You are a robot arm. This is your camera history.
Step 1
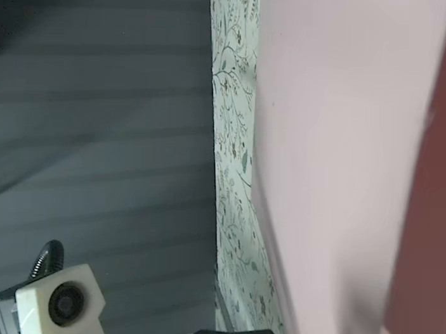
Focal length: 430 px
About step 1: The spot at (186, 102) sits 655mm from the camera.
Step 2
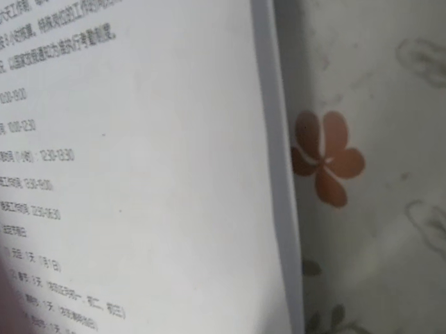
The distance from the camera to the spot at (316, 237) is 85mm.
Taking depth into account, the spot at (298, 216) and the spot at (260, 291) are 22mm apart.
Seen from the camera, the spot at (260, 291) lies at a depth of 98mm.
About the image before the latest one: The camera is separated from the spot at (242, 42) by 419mm.
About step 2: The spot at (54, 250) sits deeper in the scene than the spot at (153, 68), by 62mm.
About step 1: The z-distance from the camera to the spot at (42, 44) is 599mm.
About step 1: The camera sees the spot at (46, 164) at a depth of 650mm.
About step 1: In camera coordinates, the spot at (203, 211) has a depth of 718mm.
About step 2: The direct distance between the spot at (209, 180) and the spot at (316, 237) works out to 28mm.
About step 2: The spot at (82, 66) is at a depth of 121mm.
